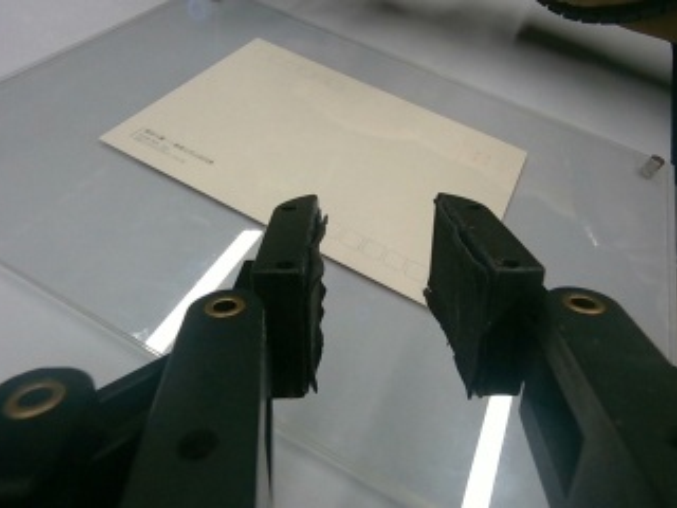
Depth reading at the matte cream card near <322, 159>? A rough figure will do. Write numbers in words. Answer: twenty-three centimetres
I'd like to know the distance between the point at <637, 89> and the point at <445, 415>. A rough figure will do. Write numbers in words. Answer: thirty-three centimetres
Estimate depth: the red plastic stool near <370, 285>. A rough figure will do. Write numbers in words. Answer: no red plastic stool in this image
